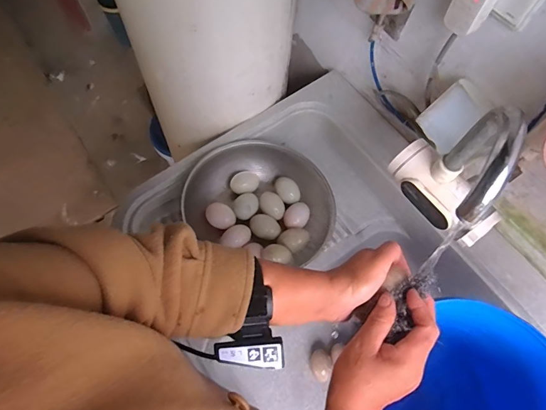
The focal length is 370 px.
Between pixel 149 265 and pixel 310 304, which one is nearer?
pixel 149 265

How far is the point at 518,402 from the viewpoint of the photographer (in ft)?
1.89

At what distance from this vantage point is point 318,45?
81.5cm

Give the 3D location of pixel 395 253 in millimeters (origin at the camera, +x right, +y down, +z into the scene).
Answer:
(137, 55, 424)

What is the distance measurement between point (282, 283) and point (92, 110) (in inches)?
63.40

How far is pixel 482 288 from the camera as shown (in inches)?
25.85

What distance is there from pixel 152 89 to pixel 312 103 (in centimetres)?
31.6

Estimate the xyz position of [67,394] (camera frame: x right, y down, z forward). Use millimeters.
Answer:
(-108, 99, 191)

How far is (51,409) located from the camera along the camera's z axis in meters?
0.18

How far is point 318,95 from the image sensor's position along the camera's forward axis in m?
0.77

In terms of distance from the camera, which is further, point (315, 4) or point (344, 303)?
point (315, 4)

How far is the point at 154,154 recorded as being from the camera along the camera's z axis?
1562 mm

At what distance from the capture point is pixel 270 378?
29.28 inches

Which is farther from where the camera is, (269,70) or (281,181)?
(281,181)

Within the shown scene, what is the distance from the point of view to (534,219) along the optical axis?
0.59 m

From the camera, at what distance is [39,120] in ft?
5.38

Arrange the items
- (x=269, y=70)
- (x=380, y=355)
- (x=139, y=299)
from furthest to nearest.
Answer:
(x=269, y=70) > (x=380, y=355) > (x=139, y=299)

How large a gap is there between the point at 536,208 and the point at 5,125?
1918mm

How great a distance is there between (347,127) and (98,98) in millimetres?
1311

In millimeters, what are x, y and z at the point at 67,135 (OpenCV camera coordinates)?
(-942, -319, 1664)

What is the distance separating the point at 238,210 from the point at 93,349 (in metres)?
0.49

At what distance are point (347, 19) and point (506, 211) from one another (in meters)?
0.44

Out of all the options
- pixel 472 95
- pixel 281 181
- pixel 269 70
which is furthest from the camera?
pixel 281 181
